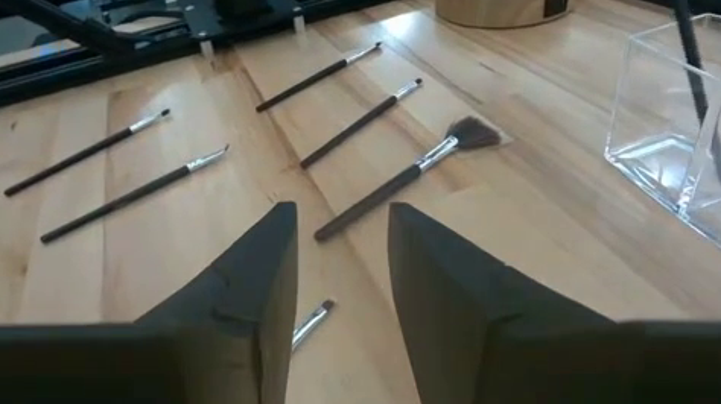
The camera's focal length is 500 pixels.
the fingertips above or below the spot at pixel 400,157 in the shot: Below
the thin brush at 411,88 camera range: 403 millimetres
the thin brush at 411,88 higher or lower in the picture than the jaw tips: Higher
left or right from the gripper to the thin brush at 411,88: Right
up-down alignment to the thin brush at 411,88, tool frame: Down: 48 millimetres
